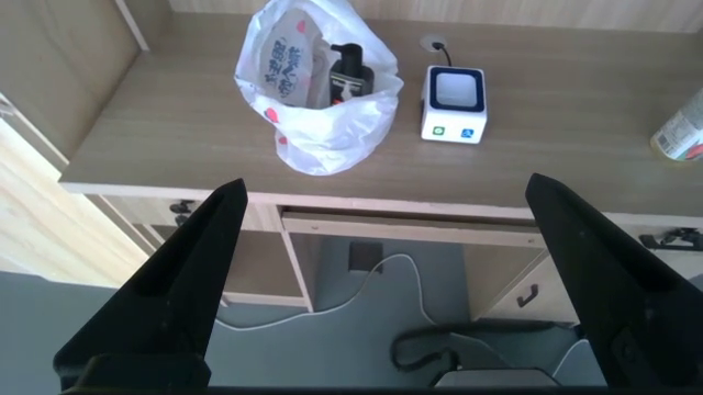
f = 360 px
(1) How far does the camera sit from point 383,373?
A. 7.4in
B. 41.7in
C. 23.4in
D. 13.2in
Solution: B
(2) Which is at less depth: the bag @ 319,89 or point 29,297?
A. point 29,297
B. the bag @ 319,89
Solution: B
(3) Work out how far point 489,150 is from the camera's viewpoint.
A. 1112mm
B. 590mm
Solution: B
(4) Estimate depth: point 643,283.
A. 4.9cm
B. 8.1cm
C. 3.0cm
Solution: B
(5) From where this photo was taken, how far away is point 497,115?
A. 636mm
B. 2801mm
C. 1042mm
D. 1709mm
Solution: A
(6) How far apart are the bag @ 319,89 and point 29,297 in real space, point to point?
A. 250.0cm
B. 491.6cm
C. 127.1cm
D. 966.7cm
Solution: C
